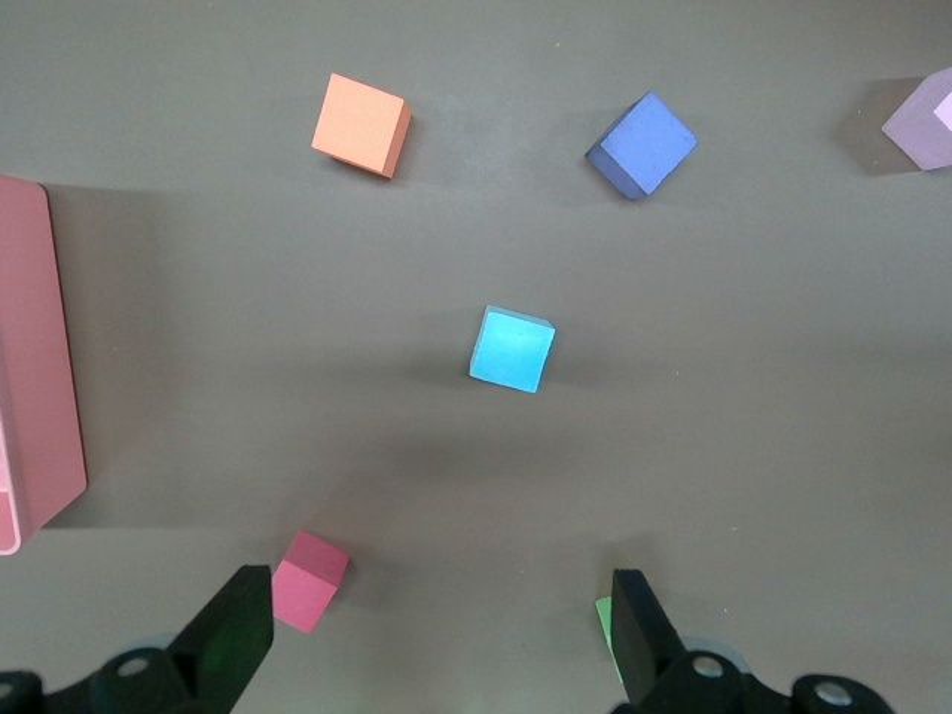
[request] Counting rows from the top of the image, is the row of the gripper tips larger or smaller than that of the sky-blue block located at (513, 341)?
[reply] The row number is larger for the gripper tips.
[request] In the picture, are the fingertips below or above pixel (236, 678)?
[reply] In the picture, the fingertips are above pixel (236, 678).
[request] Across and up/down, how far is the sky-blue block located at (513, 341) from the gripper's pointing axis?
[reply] The gripper should go 3.8cm to the right and 5.1cm up.
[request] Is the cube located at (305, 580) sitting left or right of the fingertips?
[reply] Looks like left.
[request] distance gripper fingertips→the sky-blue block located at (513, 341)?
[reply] Around 34.8cm, I'd say.
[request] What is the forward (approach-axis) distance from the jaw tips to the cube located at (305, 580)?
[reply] I'd say 36.9cm.
